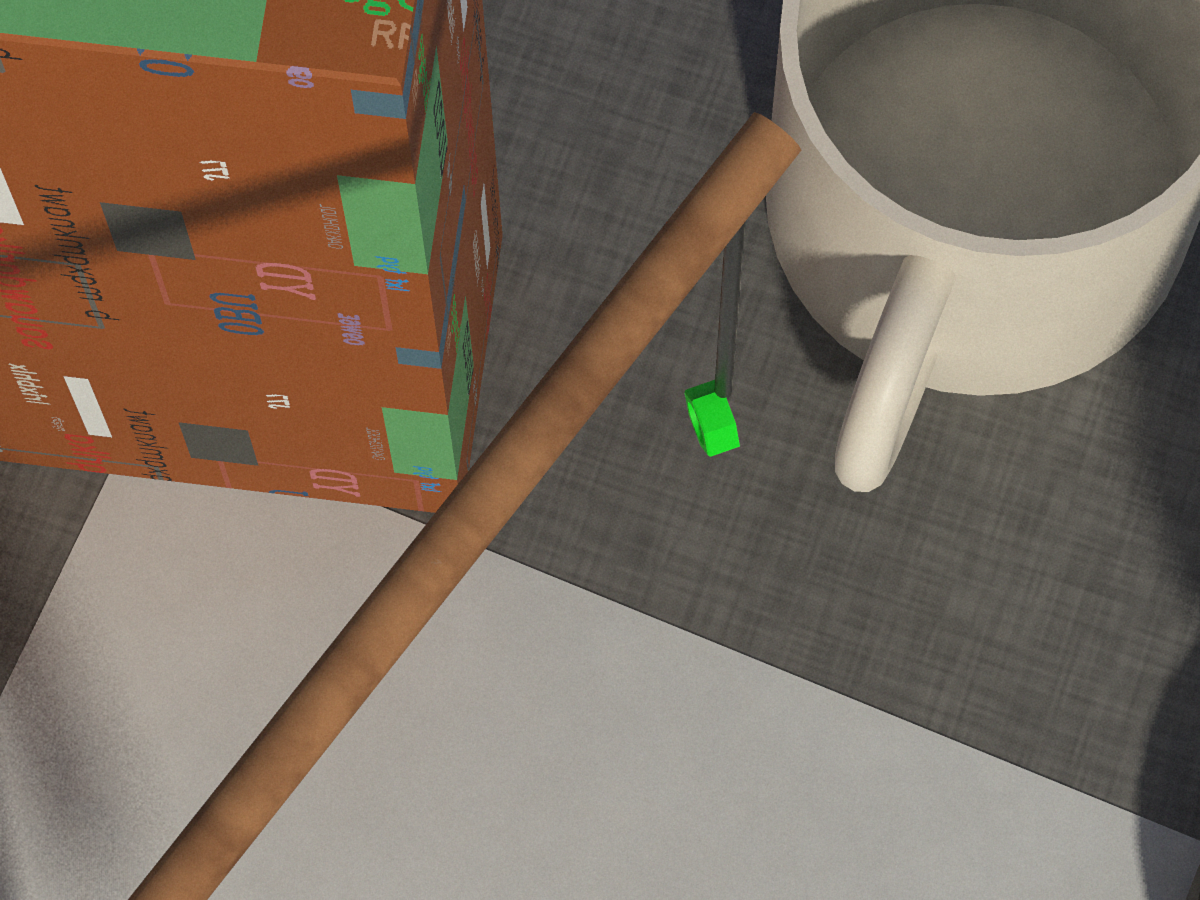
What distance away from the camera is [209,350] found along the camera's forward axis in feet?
2.14

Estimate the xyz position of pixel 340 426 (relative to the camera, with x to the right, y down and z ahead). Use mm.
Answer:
(-47, -4, 683)

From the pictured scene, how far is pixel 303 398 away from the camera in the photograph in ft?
2.20

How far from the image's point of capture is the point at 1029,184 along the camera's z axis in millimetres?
744

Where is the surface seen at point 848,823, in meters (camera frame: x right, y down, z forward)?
(0.047, 0.070, 0.708)

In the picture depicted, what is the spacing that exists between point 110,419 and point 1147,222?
193 millimetres

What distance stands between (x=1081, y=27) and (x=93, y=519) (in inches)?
8.63

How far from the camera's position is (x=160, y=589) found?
0.72m

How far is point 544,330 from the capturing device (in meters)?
0.74

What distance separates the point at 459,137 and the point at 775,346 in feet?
0.42

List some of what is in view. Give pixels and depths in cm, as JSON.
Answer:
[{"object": "nut", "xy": [711, 419], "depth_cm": 57.0}]

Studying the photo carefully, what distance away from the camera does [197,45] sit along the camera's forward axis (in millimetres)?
531

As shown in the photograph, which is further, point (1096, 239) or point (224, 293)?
point (1096, 239)

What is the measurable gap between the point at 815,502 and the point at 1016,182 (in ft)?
0.25

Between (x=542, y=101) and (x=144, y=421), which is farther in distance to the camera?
(x=542, y=101)

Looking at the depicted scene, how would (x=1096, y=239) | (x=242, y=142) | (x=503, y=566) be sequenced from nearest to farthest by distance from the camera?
(x=242, y=142), (x=1096, y=239), (x=503, y=566)

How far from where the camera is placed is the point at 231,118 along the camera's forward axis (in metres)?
0.55

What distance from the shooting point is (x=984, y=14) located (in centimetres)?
75.5
